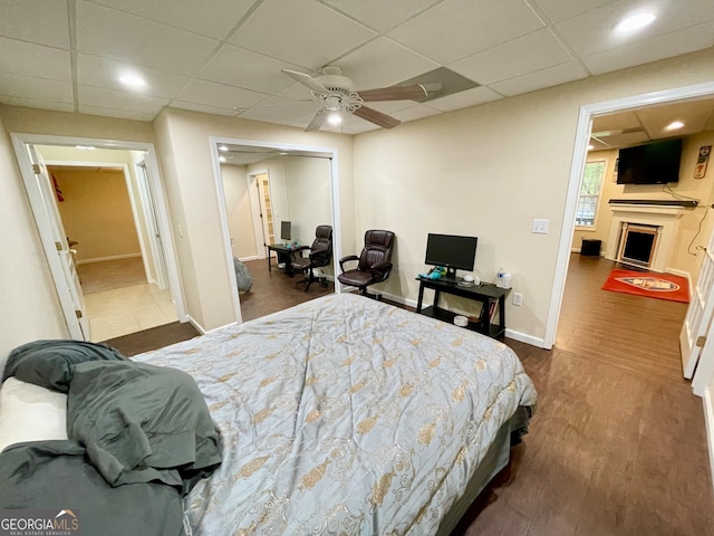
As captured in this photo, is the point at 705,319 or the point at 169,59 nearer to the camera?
the point at 169,59

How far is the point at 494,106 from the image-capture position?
9.12 feet

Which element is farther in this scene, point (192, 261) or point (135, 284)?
point (135, 284)

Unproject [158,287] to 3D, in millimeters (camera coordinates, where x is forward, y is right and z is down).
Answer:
(5012, -3418, 337)

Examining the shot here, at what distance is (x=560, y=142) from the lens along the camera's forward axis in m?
2.47

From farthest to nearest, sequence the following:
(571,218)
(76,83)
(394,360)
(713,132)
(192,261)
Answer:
(713,132) → (192,261) → (571,218) → (76,83) → (394,360)

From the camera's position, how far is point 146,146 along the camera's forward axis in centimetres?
310

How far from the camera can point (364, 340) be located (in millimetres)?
1824

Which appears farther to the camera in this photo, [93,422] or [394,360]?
[394,360]

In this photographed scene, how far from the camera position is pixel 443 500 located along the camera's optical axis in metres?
1.09

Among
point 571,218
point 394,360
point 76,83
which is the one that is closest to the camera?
point 394,360

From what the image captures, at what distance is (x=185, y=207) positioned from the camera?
2.90 metres

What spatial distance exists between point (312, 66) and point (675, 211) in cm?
659

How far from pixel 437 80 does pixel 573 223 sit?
5.55ft

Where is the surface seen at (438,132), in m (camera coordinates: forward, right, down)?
(3.23, 0.91, -1.51)

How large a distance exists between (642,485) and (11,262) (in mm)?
3822

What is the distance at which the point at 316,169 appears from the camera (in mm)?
4613

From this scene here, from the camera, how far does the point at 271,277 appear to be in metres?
5.46

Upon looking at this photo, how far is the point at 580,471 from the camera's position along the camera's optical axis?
1.62m

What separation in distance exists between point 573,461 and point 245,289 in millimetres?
4185

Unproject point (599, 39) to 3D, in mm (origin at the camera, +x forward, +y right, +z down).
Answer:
(1691, 1414, -1329)

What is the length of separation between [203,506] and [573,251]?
8.51m

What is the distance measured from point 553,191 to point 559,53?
1.10m
